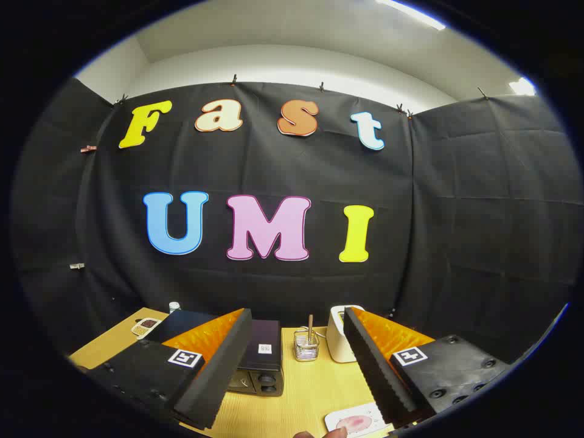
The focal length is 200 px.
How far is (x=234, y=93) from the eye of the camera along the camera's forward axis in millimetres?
830

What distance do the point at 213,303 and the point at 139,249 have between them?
472 mm

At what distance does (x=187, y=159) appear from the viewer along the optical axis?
0.80m

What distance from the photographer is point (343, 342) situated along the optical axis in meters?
0.47

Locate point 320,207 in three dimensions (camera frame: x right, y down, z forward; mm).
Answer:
(128, -58, 877)

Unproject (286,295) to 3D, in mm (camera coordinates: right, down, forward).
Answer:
(-26, 395, 841)

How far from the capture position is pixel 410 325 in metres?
0.83

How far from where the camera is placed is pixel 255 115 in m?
0.84

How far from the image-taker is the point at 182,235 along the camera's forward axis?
784 mm

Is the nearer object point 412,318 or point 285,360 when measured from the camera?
point 285,360

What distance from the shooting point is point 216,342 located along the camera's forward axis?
3.41 inches

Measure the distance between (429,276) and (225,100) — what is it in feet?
4.88

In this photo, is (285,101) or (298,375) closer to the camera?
(298,375)

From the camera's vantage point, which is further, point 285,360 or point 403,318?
point 403,318

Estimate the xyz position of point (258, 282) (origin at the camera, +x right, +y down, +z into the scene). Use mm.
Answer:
(-151, 318, 825)

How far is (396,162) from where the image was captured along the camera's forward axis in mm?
948

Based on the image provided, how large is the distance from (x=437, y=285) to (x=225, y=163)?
122.3 cm

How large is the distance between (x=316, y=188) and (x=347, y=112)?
0.55 meters

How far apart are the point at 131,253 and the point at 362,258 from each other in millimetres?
1146

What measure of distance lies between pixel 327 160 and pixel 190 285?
0.92 meters

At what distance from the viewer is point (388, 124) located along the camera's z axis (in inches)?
37.50
